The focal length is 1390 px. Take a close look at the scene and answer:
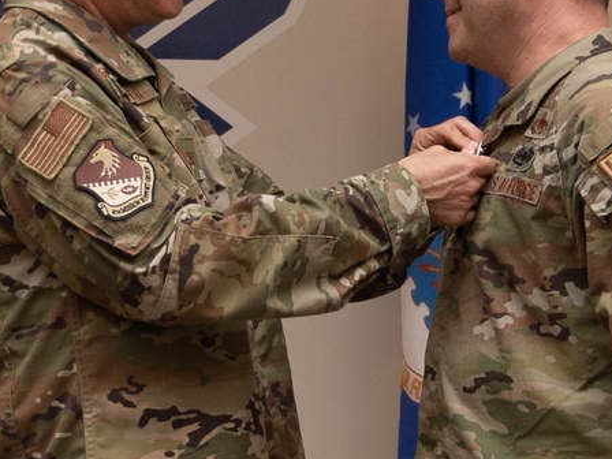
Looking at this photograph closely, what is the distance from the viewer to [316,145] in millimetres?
3180

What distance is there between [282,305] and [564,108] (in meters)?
0.43

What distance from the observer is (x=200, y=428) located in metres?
1.84

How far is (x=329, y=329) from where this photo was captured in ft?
10.5

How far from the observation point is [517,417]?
1.74 meters

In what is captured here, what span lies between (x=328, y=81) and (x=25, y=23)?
139 cm

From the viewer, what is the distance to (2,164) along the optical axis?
5.70 feet

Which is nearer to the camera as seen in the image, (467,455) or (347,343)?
(467,455)

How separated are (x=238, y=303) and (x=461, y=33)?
51cm

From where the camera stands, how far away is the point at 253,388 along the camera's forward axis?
1.93 m

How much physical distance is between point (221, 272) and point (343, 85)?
1534mm

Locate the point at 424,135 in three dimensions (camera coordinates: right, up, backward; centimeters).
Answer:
(17, 13, -199)

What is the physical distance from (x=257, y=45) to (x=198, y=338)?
141 centimetres

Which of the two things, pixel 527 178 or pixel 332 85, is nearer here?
pixel 527 178

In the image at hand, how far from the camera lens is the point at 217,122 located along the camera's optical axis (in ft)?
10.4

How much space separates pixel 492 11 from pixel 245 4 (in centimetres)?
135

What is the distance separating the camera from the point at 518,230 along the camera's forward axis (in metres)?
1.75

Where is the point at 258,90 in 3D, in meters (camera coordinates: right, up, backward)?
(-0.11, 0.32, -3.17)

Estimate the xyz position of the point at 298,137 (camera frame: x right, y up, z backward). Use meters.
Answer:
(-0.02, 0.21, -3.18)

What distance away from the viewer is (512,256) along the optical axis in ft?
5.74

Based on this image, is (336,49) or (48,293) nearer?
(48,293)
